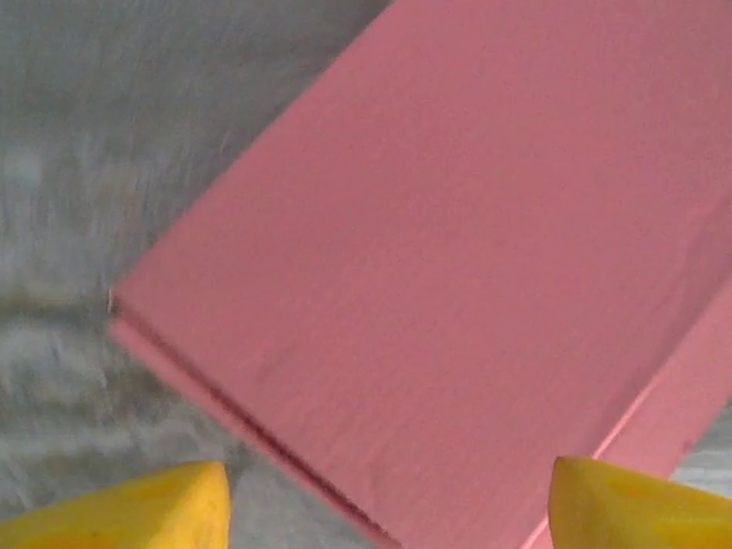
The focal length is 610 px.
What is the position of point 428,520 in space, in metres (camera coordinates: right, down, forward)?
(0.017, 0.067, 0.165)

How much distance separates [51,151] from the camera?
0.567ft

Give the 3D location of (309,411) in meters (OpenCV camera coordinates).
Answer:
(-0.015, 0.036, 0.159)

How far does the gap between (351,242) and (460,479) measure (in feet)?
0.236

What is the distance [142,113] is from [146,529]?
0.139 meters

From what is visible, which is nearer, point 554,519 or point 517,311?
point 554,519

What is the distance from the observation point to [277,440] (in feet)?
0.524

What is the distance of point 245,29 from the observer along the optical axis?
18.4 cm

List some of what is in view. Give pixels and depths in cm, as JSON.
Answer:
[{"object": "box", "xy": [494, 234], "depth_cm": 17.0}]

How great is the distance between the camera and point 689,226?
7.15 inches

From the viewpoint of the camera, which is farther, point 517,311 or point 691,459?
point 691,459

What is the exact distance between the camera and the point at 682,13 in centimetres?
18.3

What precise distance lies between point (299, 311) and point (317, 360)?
14 millimetres

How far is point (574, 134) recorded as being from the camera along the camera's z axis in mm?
177

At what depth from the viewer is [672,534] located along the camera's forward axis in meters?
0.068

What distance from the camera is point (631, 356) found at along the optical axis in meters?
0.178

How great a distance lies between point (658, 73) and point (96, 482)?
0.210 meters

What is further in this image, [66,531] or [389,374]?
[389,374]
